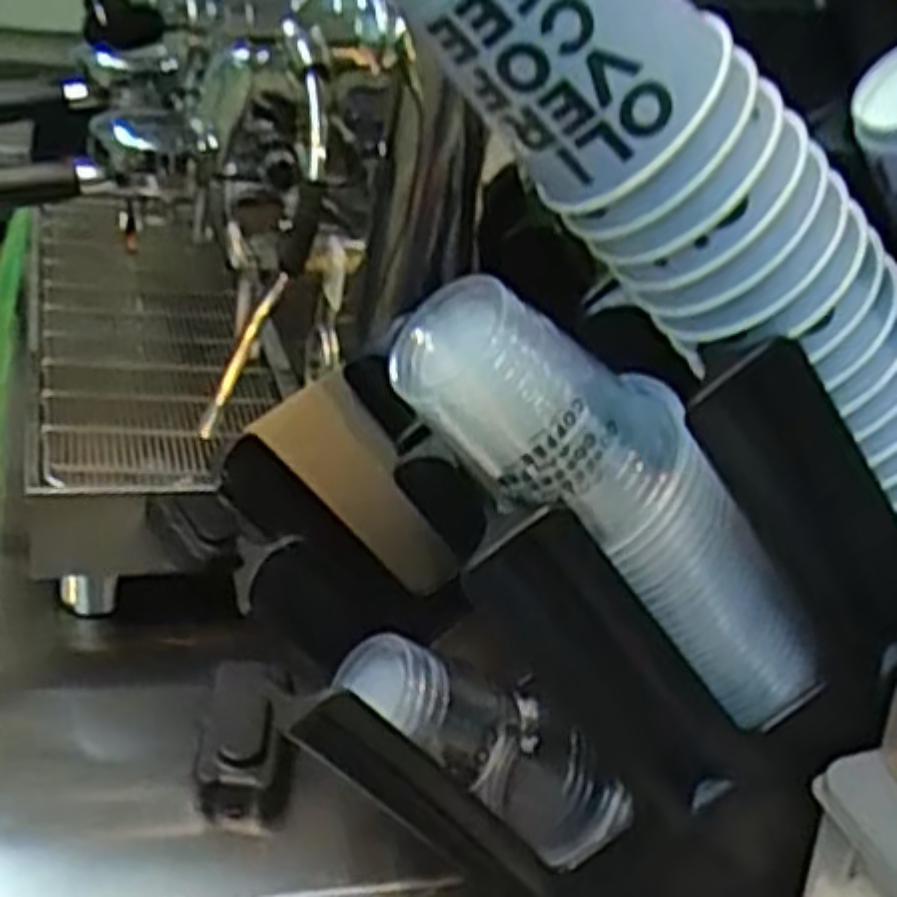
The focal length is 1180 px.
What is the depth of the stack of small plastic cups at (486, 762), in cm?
55.8
